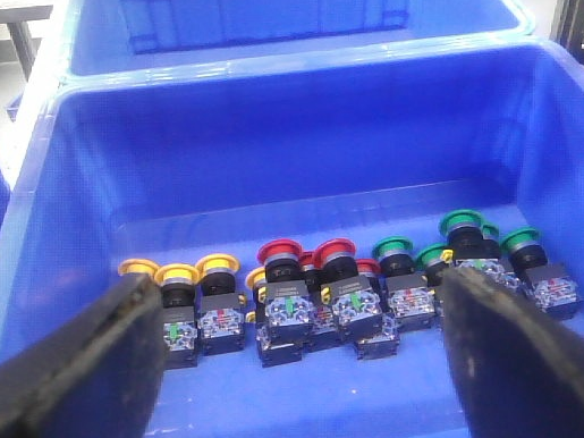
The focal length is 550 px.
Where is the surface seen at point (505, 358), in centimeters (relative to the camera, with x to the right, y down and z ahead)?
(3.4, 2.2, 9.2)

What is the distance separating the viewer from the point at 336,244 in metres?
0.458

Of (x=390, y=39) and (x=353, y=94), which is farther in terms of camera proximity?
(x=390, y=39)

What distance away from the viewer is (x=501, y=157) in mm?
549

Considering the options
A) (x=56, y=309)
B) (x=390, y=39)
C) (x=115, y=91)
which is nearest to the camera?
(x=56, y=309)

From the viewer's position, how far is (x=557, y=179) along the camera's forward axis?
1.558 ft

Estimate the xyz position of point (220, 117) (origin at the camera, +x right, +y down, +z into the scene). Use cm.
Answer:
(-6.1, -8.7, 47.3)

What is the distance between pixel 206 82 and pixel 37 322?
21.7 cm

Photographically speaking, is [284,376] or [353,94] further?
[353,94]

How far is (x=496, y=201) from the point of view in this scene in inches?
21.95

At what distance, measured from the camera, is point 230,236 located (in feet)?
1.756

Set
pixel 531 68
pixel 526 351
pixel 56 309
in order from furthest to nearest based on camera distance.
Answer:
1. pixel 531 68
2. pixel 56 309
3. pixel 526 351

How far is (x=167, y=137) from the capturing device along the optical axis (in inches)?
18.92

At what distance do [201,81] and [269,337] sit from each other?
0.209 meters

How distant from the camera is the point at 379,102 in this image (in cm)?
48.5

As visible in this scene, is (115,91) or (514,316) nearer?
(514,316)

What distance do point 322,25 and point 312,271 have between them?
0.438 m

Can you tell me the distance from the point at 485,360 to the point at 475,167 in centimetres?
49.6

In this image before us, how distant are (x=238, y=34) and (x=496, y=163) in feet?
1.307

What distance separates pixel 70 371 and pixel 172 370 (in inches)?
15.35

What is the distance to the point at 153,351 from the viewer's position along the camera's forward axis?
0.360ft

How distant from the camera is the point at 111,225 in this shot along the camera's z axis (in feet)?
1.727

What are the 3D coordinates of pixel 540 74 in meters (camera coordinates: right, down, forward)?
(0.214, -0.124, 0.471)
